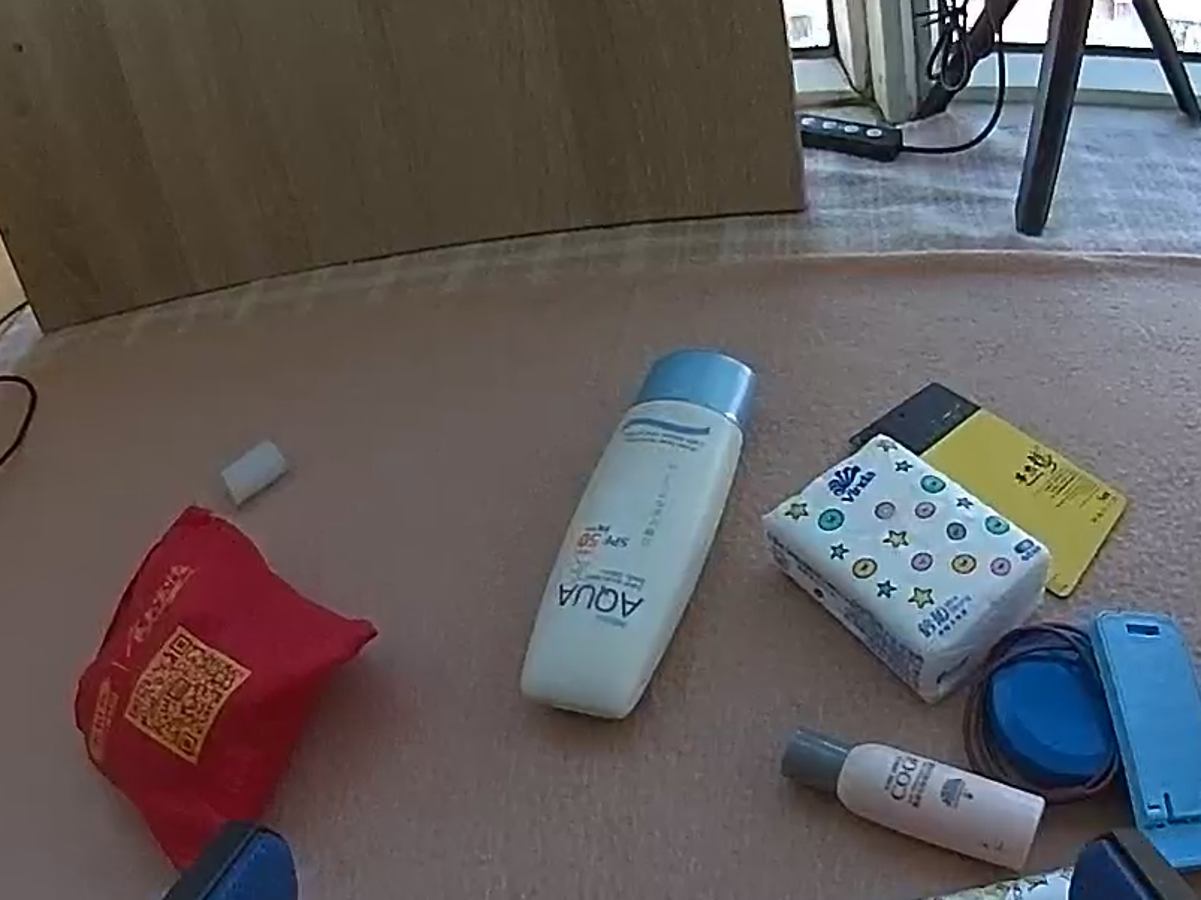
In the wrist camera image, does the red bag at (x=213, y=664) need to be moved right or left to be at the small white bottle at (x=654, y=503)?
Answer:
right
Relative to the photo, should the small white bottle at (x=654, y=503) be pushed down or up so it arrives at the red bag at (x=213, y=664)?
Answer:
down
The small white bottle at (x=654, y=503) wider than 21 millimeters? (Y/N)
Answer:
Y
